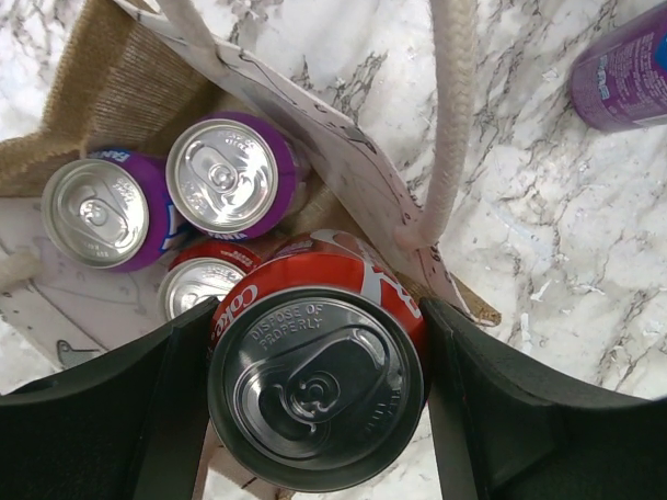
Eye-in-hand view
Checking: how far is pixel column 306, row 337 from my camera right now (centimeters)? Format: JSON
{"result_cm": 10.6}
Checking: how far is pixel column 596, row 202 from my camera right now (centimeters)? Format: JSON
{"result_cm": 30.8}
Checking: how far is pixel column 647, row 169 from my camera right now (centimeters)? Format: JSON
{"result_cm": 30.2}
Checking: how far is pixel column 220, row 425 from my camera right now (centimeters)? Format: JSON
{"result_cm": 10.9}
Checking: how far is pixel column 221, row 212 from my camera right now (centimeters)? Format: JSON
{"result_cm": 21.0}
